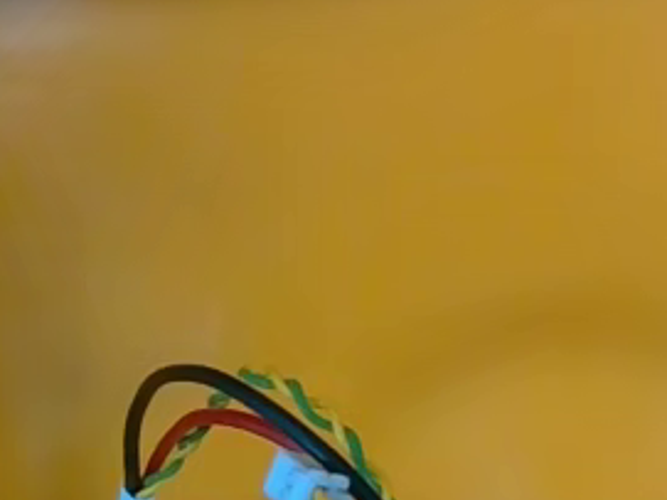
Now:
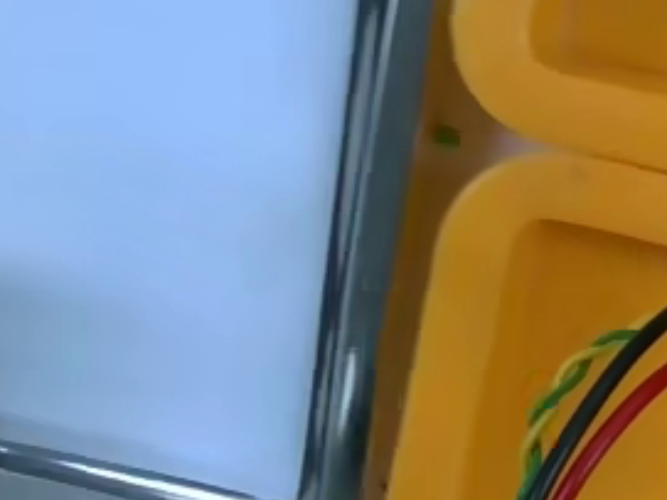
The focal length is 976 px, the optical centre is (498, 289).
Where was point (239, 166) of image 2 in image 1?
out of view
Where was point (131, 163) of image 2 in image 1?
out of view
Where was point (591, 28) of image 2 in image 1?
out of view
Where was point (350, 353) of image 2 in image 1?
out of view
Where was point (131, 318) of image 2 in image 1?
out of view
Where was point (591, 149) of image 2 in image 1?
out of view
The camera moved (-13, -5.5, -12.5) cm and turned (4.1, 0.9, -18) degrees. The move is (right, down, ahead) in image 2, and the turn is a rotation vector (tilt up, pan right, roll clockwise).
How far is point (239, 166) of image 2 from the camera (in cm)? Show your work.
Same point in image 1: out of view, so can't triangulate
Depth ≈ 28.6 cm
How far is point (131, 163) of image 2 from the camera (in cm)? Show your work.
Same point in image 1: out of view, so can't triangulate
Depth ≈ 28.9 cm
